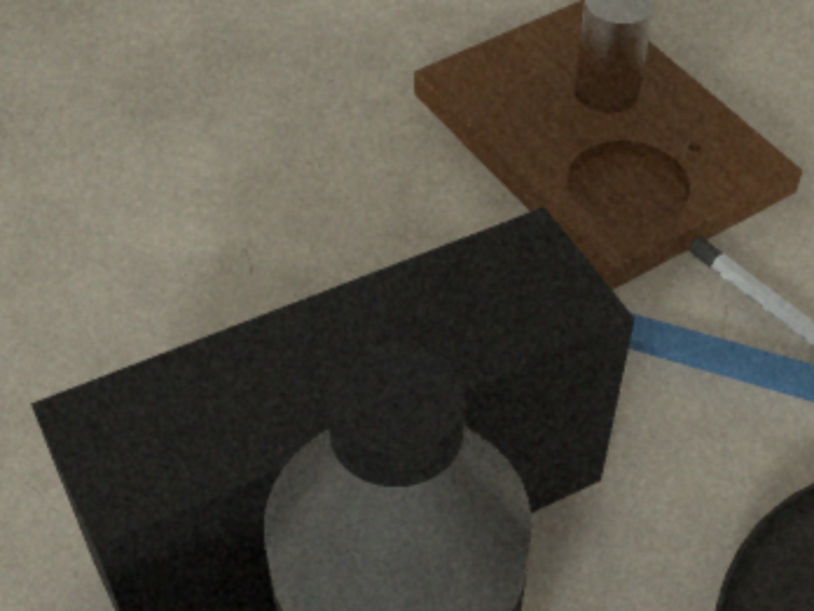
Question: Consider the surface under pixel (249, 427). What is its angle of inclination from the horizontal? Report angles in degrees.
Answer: 0°

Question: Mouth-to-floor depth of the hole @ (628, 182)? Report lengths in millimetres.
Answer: 7 millimetres

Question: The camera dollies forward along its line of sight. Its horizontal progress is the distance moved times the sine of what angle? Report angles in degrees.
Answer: 41°

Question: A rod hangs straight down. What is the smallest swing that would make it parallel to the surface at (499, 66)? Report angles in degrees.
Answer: 90°

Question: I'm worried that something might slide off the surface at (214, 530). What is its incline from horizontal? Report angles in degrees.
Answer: 90°

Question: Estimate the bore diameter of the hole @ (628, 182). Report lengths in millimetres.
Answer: 51 millimetres

